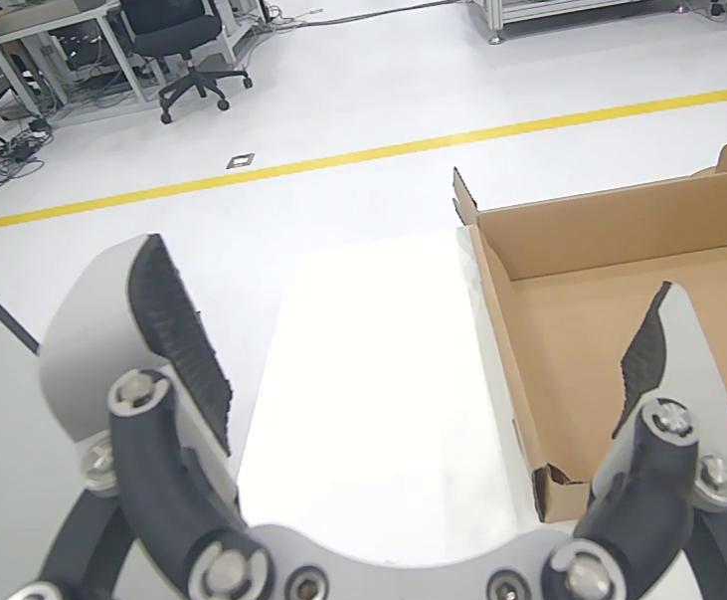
Query: what is distance of the spot at pixel (165, 116) to the camera
Report lengths in metres. Digits only.
Result: 2.9
Query: Tell me if the spot at pixel (58, 237) is beyond 3 metres from the camera.
Result: no
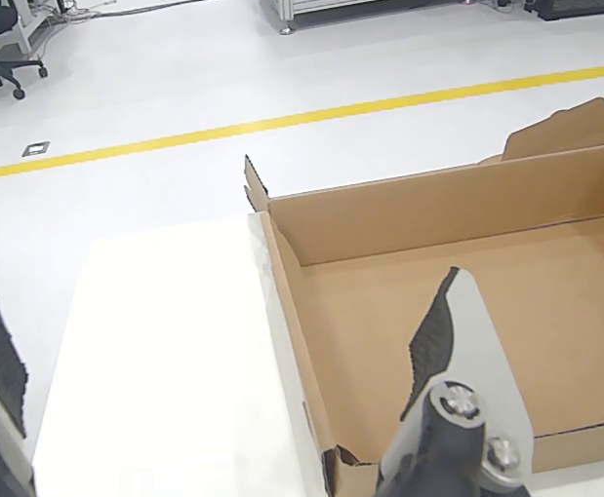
Query: what is distance of the spot at pixel (466, 365) to the camera
Report lengths in metres. Digits only.
Result: 0.1
Query: Tell me if the spot at pixel (402, 233) is beyond 0.79 metres from the camera.
Result: no
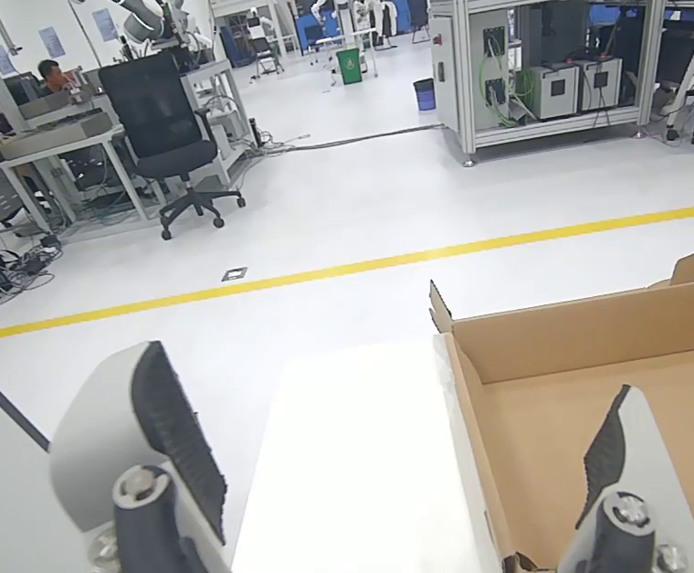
Query: what is distance of the spot at pixel (505, 271) to the camera
Report lengths in metres. Digits only.
Result: 1.9
Query: Tell me if the spot at pixel (559, 196) is beyond 5 metres from the camera.
Result: no
